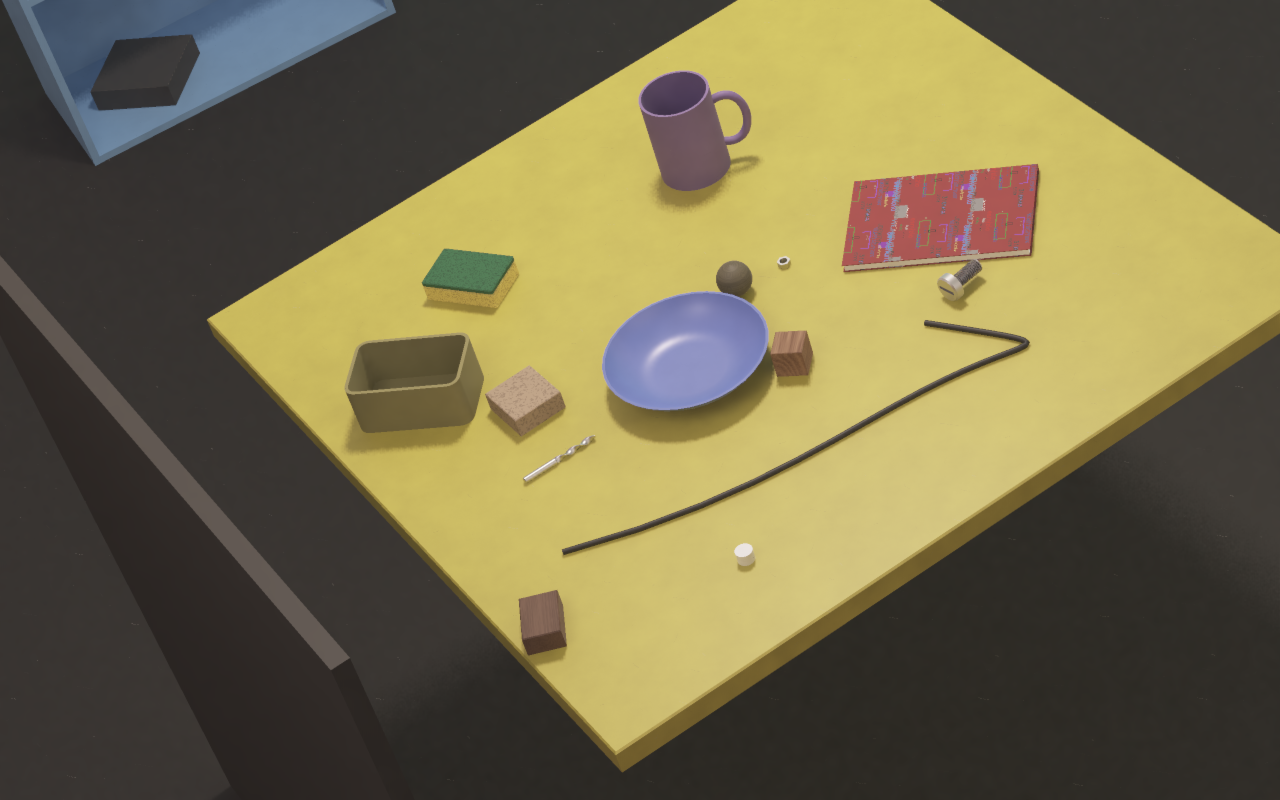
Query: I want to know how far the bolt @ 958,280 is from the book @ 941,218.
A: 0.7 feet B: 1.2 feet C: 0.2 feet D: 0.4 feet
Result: D
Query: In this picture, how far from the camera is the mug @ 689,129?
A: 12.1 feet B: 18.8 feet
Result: A
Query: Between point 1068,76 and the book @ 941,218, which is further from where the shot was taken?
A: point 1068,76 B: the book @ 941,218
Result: A
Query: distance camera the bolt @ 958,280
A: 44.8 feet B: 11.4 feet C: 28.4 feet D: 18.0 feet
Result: B
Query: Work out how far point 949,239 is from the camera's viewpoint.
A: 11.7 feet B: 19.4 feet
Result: A
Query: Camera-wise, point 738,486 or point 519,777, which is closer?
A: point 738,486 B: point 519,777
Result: A
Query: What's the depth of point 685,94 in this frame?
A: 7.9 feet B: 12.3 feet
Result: B
